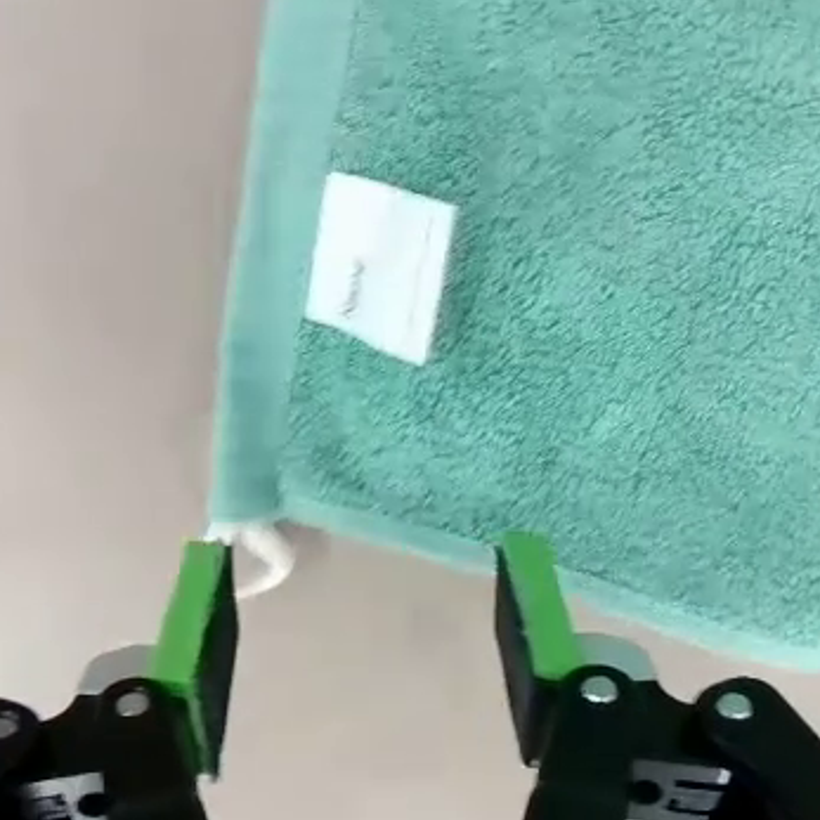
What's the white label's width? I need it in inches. 1in
